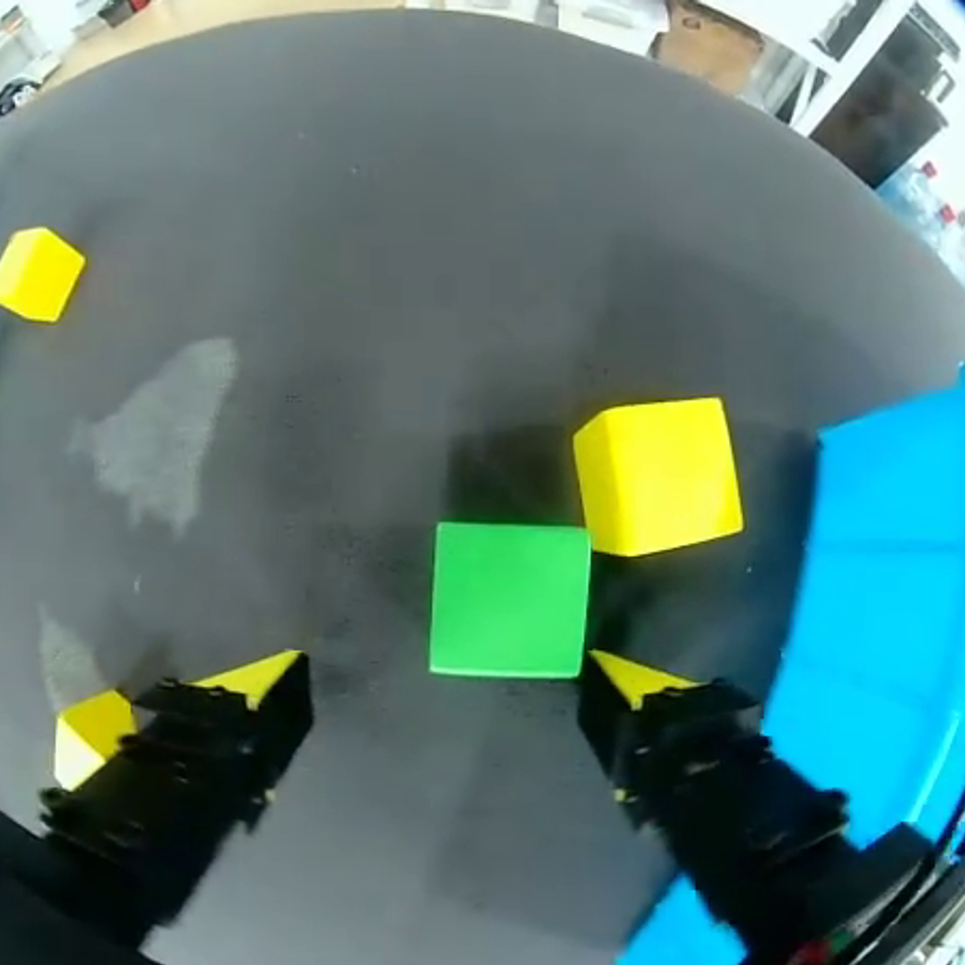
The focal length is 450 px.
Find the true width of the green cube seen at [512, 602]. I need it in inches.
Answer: Roughly 1.1 inches.
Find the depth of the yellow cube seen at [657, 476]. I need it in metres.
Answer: The camera is 0.082 metres from the yellow cube seen at [657, 476].
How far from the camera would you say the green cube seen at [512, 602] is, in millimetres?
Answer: Close to 80 millimetres.
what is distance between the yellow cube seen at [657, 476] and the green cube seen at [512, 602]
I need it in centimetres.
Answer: About 3.7 centimetres apart.
